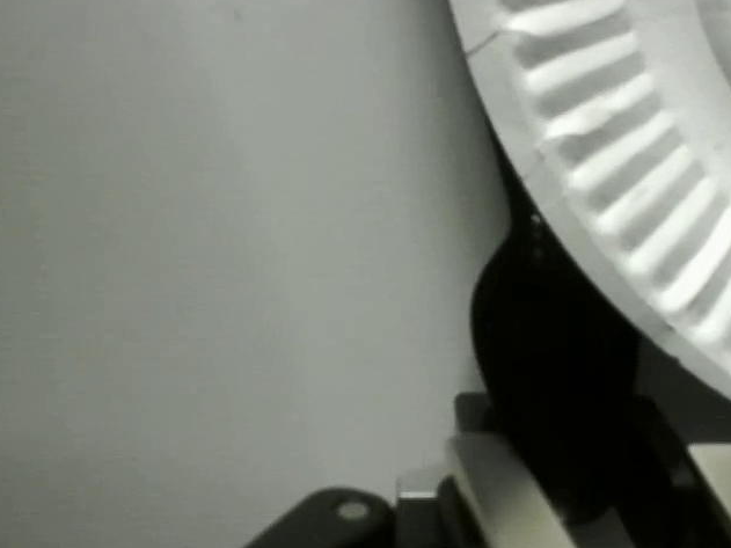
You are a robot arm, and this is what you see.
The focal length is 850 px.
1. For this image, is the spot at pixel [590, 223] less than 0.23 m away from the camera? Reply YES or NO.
YES.
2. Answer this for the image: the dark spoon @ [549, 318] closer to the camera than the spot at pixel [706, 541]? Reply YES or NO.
NO.
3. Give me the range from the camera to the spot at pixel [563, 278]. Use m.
0.163 m.
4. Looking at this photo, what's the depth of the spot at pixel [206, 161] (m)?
0.171 m.
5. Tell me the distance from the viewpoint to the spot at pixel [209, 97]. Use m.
0.169 m.
